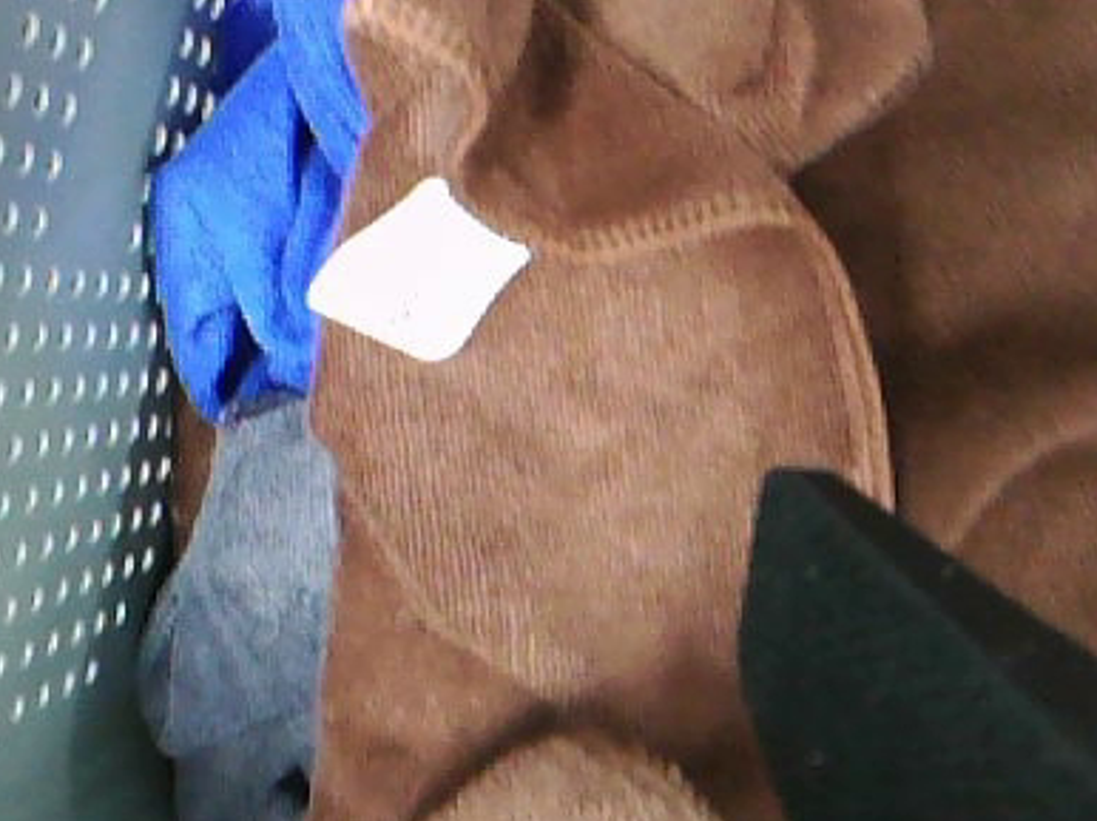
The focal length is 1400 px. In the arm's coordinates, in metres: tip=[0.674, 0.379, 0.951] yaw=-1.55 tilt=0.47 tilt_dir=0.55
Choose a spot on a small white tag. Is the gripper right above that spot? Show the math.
Small white tag: pixel (422, 271)
Spot straight below the gripper: (502, 425)
Offset right in the image ≈ -0.011 m
Offset up in the image ≈ 0.026 m
Image right, in the arm's axes = (cos(yaw), sin(yaw)) = (cos(-1.55), sin(-1.55)) = (0.021, -1.000)
Image up, in the arm's axes = (-sin(yaw), cos(yaw)) = (1.000, 0.021)
Move = offset right × image right + offset up × image up = -0.011 × (0.021, -1.000) + 0.026 × (1.000, 0.021) = (0.026, 0.012) m
Goal = tip + move = (0.674, 0.379) + (0.026, 0.012) = (0.700, 0.391) m
Length of the move = √(0.026² + 0.012²) = 0.029 m
Lined up (within 0.02 m)? 0.029 ≥ 0.02, so no
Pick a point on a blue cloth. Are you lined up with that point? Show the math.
Blue cloth: pixel (251, 197)
Spot straight below the gripper: (502, 425)
Offset right in the image ≈ -0.053 m
Offset up in the image ≈ 0.040 m
Image right, in the arm's axes = (cos(yaw), sin(yaw)) = (cos(-1.55), sin(-1.55)) = (0.021, -1.000)
Image up, in the arm's axes = (-sin(yaw), cos(yaw)) = (1.000, 0.021)
Move = offset right × image right + offset up × image up = -0.053 × (0.021, -1.000) + 0.040 × (1.000, 0.021) = (0.039, 0.054) m
Goal = tip + move = (0.674, 0.379) + (0.039, 0.054) = (0.713, 0.433) m
Length of the move = √(0.039² + 0.054²) = 0.067 m
Lined up (within 0.02 m)? 0.067 ≥ 0.02, so no
